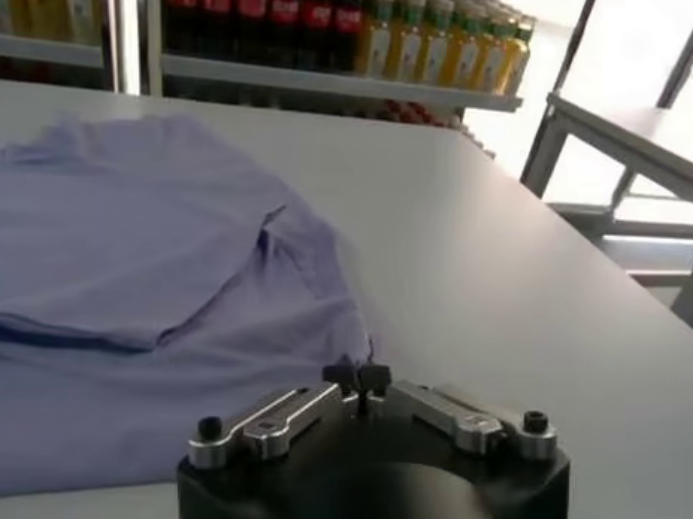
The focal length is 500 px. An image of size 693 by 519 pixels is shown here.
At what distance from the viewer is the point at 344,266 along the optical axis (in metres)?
0.356

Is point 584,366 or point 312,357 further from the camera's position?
point 584,366

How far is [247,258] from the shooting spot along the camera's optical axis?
330mm

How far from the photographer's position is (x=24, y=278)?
0.282 m

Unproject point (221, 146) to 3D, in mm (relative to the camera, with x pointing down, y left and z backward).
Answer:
(-110, 122, -486)

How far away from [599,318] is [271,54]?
3.126 ft

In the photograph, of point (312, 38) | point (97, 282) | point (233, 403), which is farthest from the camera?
point (312, 38)

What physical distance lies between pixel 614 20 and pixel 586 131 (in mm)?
1105

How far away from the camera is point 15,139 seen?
0.429 metres

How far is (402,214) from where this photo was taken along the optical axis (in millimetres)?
443

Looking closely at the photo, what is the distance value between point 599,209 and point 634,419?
2.405 meters

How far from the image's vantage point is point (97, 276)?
0.952 feet

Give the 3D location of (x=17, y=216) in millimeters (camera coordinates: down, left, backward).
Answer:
(-29, 222, -331)

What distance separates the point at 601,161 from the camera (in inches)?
89.77

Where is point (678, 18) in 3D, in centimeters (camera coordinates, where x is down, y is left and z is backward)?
(-90.9, -125.4, -186.8)

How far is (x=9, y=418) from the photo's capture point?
20.5cm

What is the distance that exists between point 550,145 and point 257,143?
2.768 ft

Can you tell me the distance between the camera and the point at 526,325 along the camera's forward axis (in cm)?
33.3

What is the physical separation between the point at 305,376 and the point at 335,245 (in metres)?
0.124

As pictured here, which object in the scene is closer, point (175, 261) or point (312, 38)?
point (175, 261)

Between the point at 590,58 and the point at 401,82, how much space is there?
3.672ft

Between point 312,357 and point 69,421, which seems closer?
point 69,421

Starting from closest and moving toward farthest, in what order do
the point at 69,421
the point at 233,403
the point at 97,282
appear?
the point at 69,421 < the point at 233,403 < the point at 97,282
